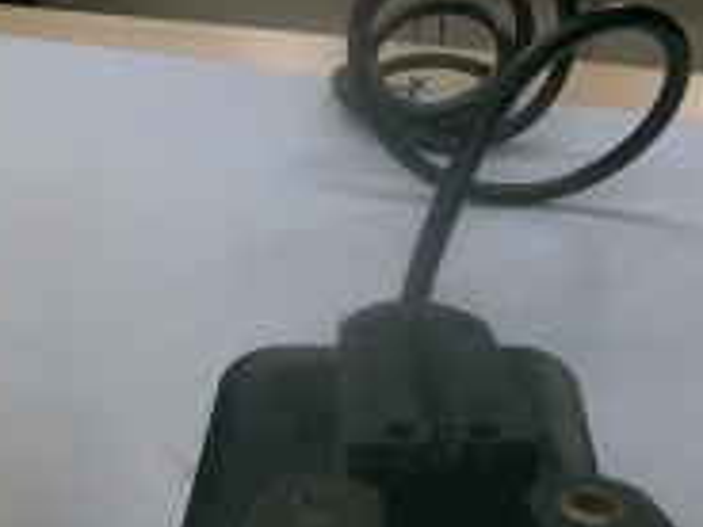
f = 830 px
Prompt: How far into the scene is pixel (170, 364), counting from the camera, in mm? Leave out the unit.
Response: 230

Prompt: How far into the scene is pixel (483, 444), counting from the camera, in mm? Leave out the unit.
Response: 79

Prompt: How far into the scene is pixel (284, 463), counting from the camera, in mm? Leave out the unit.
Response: 91

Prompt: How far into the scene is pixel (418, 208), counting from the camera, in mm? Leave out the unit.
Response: 294

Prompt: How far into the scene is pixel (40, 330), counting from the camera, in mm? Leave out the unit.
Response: 245

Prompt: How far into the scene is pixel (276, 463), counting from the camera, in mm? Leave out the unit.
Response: 92

